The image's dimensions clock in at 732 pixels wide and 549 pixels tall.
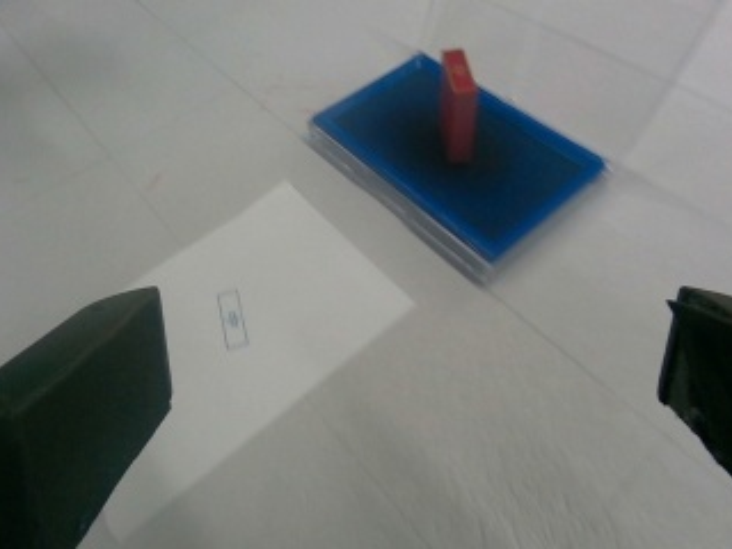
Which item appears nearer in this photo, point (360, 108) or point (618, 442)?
point (618, 442)

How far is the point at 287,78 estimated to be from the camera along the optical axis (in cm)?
32.4

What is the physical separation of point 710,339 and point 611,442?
0.421 feet

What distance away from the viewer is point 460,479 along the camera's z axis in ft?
0.601

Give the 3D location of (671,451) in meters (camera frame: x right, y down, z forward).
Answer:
(0.113, 0.066, 0.182)

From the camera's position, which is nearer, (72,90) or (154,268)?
(154,268)

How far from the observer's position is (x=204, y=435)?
0.200 meters

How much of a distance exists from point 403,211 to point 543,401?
4.38 inches

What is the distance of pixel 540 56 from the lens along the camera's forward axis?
0.315 metres

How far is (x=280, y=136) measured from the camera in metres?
0.294

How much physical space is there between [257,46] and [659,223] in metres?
0.277

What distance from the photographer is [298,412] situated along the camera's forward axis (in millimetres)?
202

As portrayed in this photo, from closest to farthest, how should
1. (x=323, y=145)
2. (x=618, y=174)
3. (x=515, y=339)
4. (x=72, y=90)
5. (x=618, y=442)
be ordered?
(x=618, y=442), (x=515, y=339), (x=618, y=174), (x=323, y=145), (x=72, y=90)

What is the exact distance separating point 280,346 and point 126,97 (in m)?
0.220

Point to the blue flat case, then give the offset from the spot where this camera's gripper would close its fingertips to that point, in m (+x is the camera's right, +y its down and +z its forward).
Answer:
(463, 172), offset (0.039, -0.057, 0.133)

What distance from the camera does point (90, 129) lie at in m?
0.312

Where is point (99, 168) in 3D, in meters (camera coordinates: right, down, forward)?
(-0.157, -0.063, 0.292)

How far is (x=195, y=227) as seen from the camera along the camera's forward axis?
0.261m
